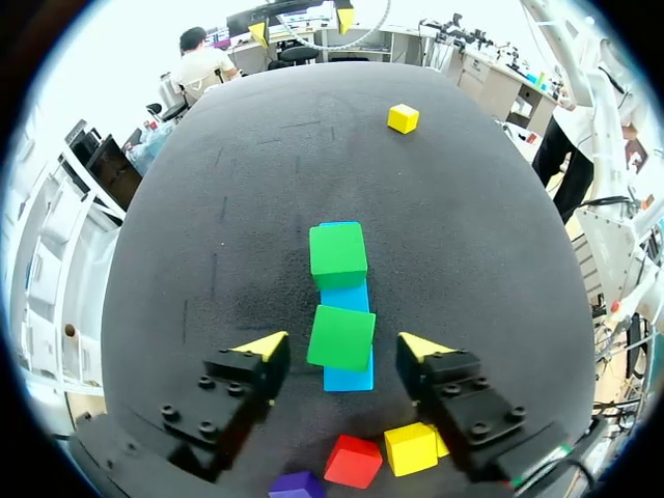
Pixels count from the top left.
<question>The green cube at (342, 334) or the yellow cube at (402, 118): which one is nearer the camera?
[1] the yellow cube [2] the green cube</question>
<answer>[2]</answer>
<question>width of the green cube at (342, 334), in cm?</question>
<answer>2.9 cm</answer>
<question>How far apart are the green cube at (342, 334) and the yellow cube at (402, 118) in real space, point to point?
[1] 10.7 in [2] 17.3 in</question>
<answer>[1]</answer>
